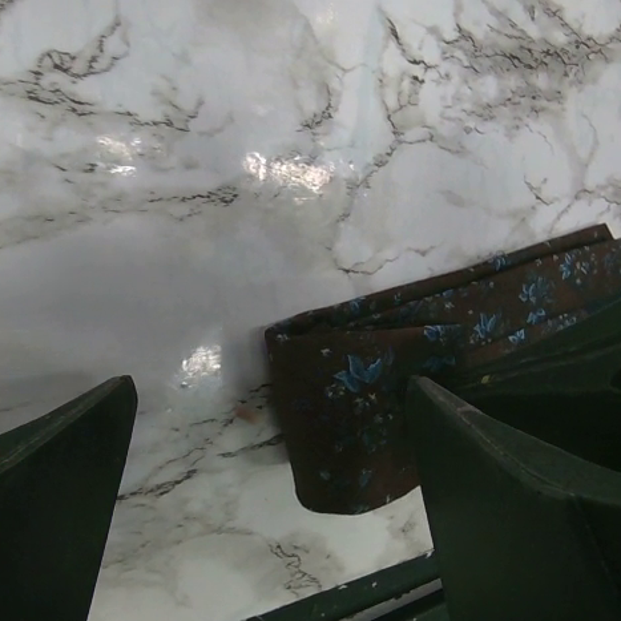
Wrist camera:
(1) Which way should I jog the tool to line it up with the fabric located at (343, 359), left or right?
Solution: right
